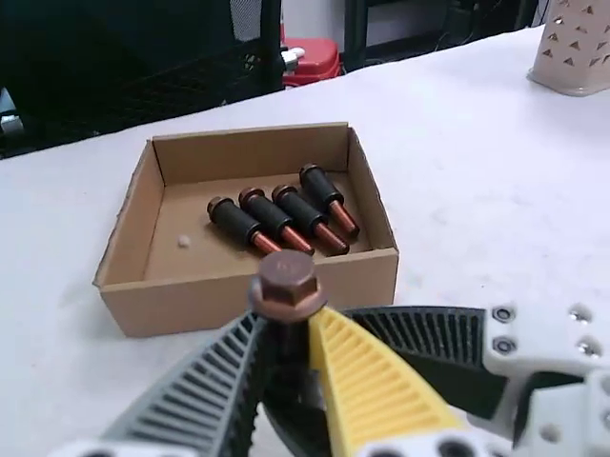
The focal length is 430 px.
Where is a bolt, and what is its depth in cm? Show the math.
Location: (286, 280)
Opposite edges: (272, 253), (295, 322)
Span in the image = √((295 − 272)² + (322 − 253)²) = 73 px
True span ≈ 2.1 cm
Depth = focal length × true span / span in the image = 430 × 2.1 / 73 = 12.4 cm
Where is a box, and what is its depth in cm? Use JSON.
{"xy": [191, 297], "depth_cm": 25.9}
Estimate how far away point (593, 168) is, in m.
0.39
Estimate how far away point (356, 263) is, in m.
0.26
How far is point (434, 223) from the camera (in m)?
0.33
